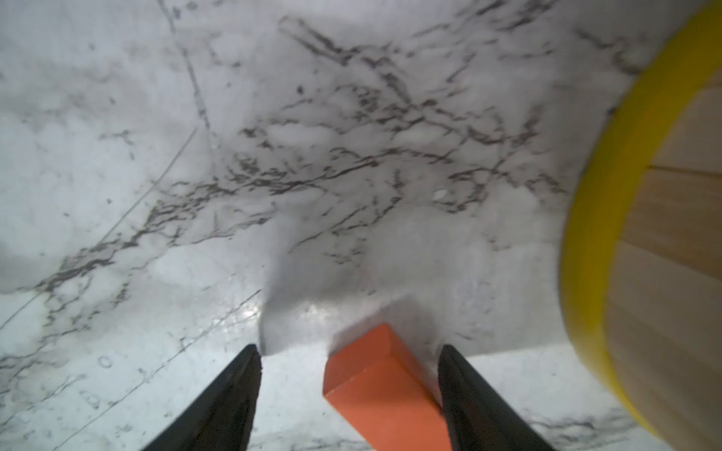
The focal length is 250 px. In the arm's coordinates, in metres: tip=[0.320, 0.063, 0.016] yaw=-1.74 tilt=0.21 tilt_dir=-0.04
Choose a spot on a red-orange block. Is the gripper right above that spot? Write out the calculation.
Red-orange block: pixel (374, 376)
Where the gripper would land: (348, 361)
Offset right in the picture ≈ 0.009 m
Offset up in the picture ≈ 0.001 m
Picture right, in the arm's axes = (cos(yaw), sin(yaw)) = (cos(-1.74), sin(-1.74)) = (-0.168, -0.986)
Picture up, in the arm's axes = (-sin(yaw), cos(yaw)) = (0.986, -0.168)
Move = offset right · picture right + offset up · picture up = 0.009 · (-0.168, -0.986) + 0.001 · (0.986, -0.168) = (-0.001, -0.009) m
Target = tip + move = (0.320, 0.063) + (-0.001, -0.009) = (0.319, 0.054) m
Length of the move = √((-0.001)² + (-0.009)²) = 0.009 m
Lined up (within 0.02 m)? 0.009 < 0.02, so yes
